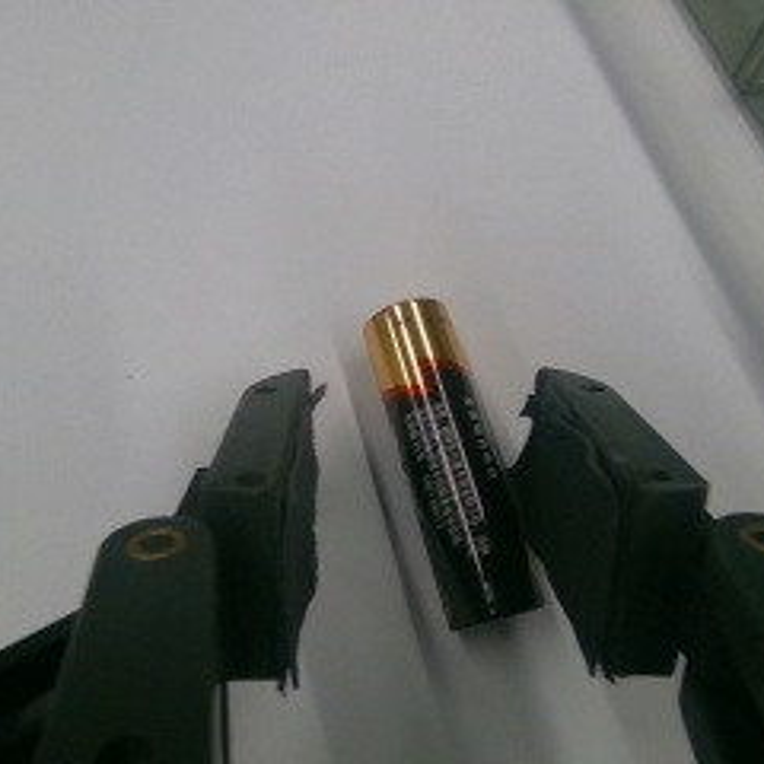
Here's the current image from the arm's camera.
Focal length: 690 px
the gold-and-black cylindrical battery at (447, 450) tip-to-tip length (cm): 4.9
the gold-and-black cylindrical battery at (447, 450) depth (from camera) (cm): 10.1
